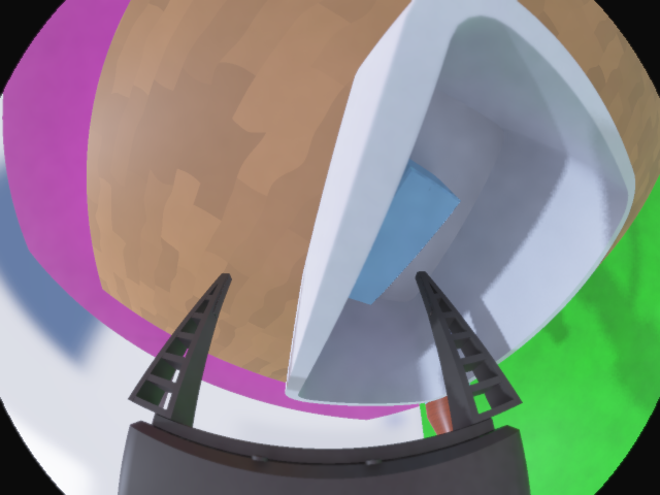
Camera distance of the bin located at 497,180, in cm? Roughly 10.4cm.
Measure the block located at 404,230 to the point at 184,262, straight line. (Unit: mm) Somewhere around 176mm.
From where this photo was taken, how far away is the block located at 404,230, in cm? 9.8cm, roughly.
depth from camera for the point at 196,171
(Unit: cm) It's roughly 12.0cm from the lens.
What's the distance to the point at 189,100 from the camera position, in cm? The depth is 9.2cm.
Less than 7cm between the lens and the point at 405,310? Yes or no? No.
